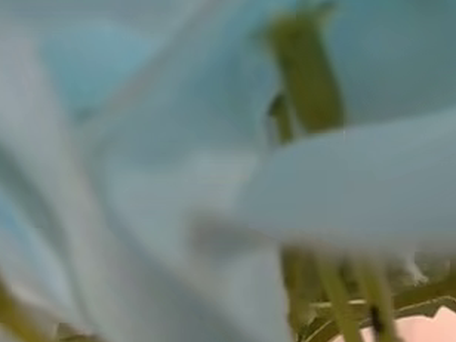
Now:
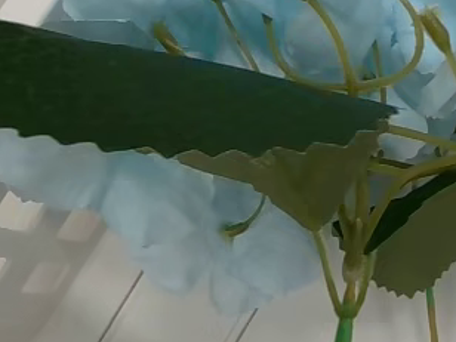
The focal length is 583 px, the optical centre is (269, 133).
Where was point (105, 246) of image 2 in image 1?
out of view
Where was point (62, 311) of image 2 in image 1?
out of view
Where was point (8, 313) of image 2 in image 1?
out of view
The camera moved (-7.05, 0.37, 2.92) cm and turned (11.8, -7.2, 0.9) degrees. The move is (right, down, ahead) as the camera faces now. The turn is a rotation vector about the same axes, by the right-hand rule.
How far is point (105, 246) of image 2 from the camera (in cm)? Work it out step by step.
Match in image 1: out of view, so can't triangulate
Depth by eye ≈ 25.8 cm
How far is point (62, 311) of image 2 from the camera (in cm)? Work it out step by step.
Match in image 1: out of view, so can't triangulate
Depth by eye ≈ 25.4 cm
